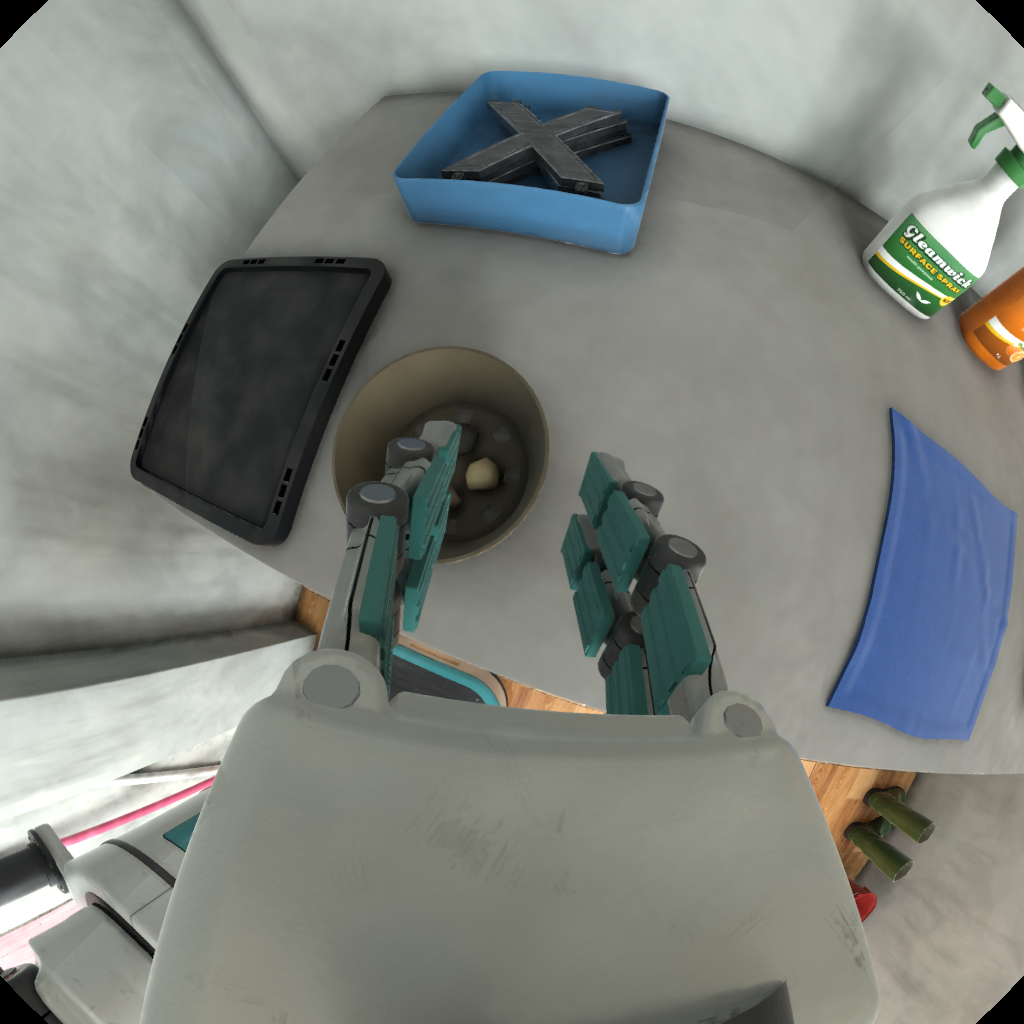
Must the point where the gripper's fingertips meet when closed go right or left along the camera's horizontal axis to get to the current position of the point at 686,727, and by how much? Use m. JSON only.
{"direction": "right", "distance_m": 0.026}

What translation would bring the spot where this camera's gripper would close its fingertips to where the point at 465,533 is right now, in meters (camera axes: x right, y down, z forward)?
(-0.032, 0.013, 0.126)

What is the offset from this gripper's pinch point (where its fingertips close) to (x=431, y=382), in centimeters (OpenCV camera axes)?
(-5.5, -8.7, 11.4)

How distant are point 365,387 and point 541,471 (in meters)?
0.12

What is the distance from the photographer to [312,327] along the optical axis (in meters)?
0.30

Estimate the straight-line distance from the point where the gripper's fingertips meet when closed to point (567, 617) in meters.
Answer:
0.14

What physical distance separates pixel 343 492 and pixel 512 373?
0.12m

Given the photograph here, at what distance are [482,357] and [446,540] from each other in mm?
120

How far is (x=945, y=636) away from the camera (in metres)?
0.22

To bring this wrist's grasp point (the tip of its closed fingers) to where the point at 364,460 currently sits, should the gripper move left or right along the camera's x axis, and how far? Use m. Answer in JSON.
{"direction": "left", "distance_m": 0.098}

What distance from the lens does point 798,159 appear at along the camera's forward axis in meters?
0.28

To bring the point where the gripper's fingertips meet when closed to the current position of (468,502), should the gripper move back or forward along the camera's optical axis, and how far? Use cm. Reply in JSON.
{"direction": "forward", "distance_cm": 12.9}

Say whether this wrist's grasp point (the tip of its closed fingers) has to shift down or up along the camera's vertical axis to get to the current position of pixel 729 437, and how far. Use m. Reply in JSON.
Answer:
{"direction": "up", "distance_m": 0.055}

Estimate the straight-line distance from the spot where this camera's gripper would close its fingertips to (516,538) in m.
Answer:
0.13

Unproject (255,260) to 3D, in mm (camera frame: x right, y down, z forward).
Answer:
(-264, -259, 317)

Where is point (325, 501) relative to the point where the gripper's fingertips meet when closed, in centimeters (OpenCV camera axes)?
(-14.1, -0.9, 14.1)

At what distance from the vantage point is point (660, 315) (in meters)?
0.28

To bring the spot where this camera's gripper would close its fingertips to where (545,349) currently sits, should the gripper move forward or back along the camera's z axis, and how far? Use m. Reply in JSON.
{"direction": "forward", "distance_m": 0.140}

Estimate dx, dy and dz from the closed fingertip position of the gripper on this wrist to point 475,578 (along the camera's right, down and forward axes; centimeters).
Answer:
(-2.5, 4.2, 12.4)

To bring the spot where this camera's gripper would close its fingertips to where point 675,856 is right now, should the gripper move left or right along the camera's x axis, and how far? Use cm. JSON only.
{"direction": "right", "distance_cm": 1.7}
